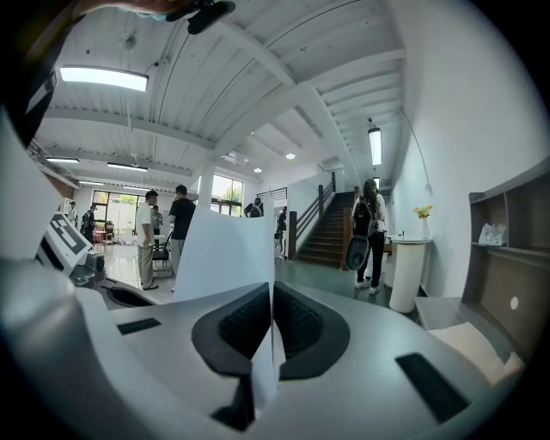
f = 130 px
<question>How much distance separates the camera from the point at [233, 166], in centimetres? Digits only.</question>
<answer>420.1</answer>
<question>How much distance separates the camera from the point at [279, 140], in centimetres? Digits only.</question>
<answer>304.2</answer>
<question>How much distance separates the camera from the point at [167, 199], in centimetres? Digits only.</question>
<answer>444.4</answer>
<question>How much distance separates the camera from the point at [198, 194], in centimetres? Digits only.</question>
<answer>268.9</answer>
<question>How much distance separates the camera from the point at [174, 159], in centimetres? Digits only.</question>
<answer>299.1</answer>
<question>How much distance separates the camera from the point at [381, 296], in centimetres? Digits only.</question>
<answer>123.7</answer>
